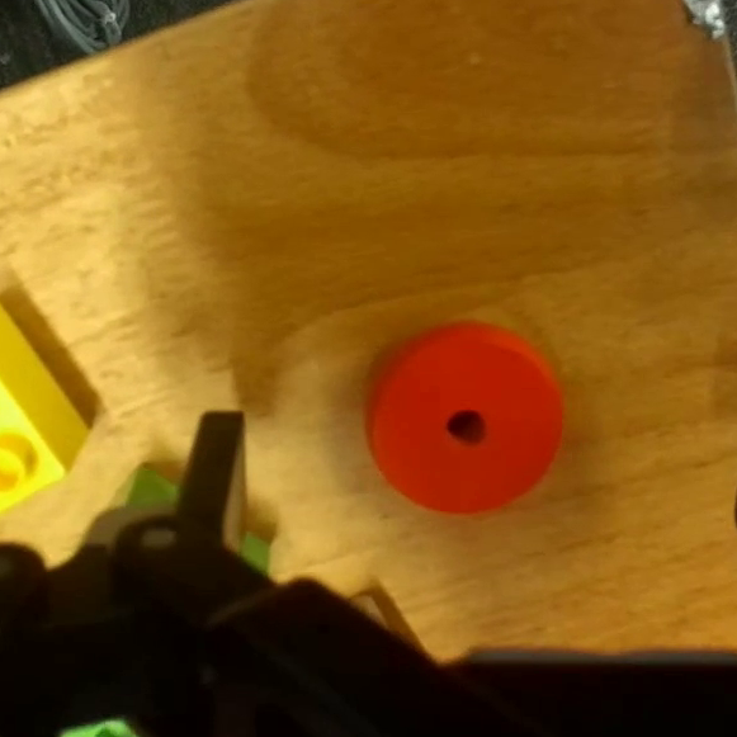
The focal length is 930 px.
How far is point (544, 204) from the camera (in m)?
0.17
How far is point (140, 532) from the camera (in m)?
0.11
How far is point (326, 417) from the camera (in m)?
0.18
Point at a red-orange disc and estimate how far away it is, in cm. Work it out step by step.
Location: (467, 392)
Opposite edges: (368, 418), (562, 418)
Size in pixels = 562 - 368 = 194 px
Real size: about 3.5 cm
Distance = focal length * real size / size in pixels = 930 * 3.5 / 194 = 16.8 cm
